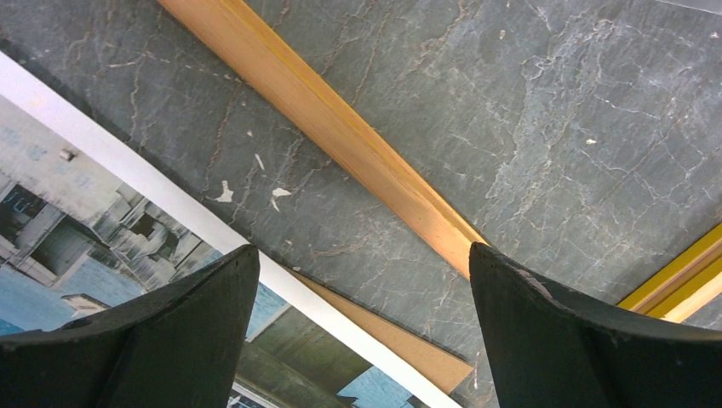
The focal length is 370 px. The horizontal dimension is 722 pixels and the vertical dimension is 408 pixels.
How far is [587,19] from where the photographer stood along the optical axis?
0.164 metres

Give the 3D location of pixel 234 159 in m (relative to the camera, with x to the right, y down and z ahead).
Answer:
(-0.059, -0.020, 0.163)

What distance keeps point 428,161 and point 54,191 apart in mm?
164

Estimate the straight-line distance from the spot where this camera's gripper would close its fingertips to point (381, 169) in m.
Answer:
0.040

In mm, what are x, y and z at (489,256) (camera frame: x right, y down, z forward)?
(42, 17, 124)

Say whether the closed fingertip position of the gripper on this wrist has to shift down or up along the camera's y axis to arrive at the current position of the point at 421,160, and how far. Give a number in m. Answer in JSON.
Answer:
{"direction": "up", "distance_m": 0.040}

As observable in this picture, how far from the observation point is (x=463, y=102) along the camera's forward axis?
170mm

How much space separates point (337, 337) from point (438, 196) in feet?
0.315

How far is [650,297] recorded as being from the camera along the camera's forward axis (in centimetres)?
22.8

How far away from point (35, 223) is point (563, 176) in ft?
0.819

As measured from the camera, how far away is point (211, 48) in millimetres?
144

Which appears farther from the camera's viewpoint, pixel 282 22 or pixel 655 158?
pixel 655 158

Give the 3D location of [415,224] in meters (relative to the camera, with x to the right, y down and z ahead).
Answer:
(0.024, 0.010, 0.185)

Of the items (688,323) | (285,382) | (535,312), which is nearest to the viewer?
(535,312)

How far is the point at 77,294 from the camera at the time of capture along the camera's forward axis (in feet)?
0.565

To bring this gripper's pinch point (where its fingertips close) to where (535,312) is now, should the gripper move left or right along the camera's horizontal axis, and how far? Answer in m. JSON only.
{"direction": "right", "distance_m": 0.043}

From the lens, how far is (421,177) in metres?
0.180

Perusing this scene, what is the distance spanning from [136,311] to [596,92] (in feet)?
0.674

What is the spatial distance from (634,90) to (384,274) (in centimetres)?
15.6

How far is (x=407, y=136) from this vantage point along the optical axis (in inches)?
6.77

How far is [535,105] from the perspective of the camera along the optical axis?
0.577ft

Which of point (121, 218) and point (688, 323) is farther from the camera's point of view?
point (688, 323)

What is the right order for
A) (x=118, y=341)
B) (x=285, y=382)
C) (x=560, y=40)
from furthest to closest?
(x=285, y=382)
(x=560, y=40)
(x=118, y=341)

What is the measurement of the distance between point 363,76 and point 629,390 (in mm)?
139

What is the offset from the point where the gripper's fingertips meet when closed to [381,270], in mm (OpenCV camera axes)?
(10, 16, 48)

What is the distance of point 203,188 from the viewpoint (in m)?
0.166
